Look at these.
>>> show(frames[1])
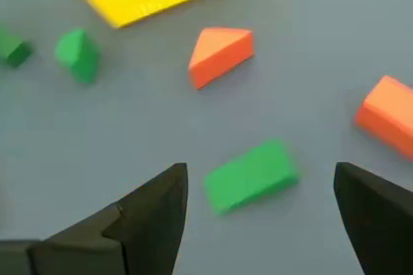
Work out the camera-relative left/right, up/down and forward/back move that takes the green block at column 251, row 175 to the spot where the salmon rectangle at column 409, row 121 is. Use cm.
right 10.3 cm, up 3.6 cm, back 0.7 cm

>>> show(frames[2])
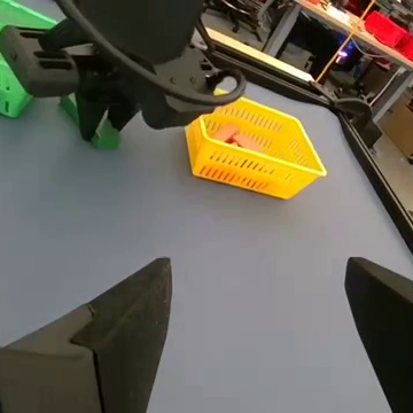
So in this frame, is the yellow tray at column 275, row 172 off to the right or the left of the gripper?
right

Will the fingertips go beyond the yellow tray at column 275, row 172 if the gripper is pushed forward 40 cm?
yes

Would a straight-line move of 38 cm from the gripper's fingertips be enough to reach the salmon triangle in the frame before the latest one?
yes

